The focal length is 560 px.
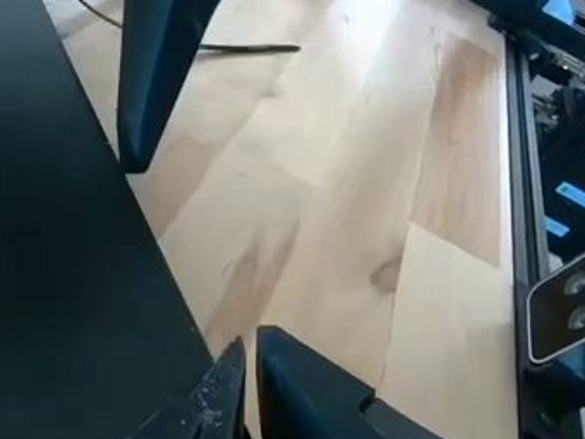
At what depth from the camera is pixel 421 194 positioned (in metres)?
0.279

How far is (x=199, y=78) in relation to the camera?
266 millimetres

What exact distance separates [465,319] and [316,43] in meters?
0.188

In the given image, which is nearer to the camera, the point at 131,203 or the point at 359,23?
the point at 131,203

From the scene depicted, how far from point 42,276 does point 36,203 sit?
0.018 meters

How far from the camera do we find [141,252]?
0.111 m

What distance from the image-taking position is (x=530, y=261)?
27.9 centimetres

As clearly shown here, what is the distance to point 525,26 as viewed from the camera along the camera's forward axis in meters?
0.522

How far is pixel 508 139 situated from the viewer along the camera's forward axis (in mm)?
357

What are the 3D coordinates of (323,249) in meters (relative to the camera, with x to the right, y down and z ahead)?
(0.011, 0.012, 0.223)

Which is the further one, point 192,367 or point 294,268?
point 294,268

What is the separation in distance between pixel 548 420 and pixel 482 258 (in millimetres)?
78

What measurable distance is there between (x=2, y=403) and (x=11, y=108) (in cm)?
7.2

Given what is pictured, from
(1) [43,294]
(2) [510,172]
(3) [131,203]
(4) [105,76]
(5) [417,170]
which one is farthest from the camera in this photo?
(2) [510,172]

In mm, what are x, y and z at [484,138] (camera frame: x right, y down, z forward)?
(108, -46, 345)

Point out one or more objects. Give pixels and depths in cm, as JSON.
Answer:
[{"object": "long rigid black bar", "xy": [7, 237], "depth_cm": 10.0}]

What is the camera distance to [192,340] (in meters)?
0.103

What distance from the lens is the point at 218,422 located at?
65mm
